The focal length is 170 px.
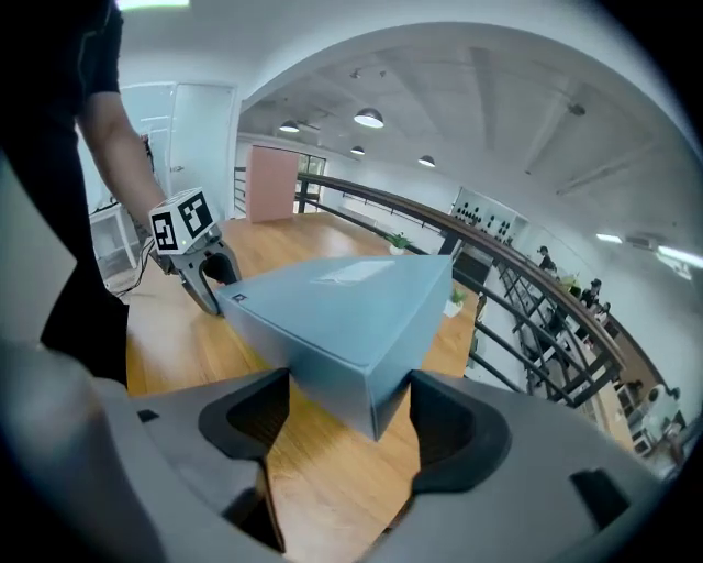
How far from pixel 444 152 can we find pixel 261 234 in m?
6.78

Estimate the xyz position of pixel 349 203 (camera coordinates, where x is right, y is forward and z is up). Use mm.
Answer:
(-27, 7759, 4252)

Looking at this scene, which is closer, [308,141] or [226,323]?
[226,323]

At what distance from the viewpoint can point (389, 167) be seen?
6.07 m

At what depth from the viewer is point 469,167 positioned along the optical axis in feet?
13.39

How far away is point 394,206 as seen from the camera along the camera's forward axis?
0.86m

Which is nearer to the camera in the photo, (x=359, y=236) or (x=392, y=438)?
(x=392, y=438)

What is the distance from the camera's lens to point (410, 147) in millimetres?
4842

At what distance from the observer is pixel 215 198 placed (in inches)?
85.34

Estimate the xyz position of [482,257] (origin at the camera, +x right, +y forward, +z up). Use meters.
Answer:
(5.604, 5.900, 1.328)

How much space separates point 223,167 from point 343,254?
306.4 cm

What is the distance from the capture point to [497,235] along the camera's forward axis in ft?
18.06

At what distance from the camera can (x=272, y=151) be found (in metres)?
0.53

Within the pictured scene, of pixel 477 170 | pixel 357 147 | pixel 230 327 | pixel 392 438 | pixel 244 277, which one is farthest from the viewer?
pixel 357 147

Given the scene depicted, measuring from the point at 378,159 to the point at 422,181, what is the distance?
83.29 inches

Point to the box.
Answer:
(342,308)

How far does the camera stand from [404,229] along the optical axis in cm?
661.1

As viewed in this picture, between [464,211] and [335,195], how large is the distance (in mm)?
6005
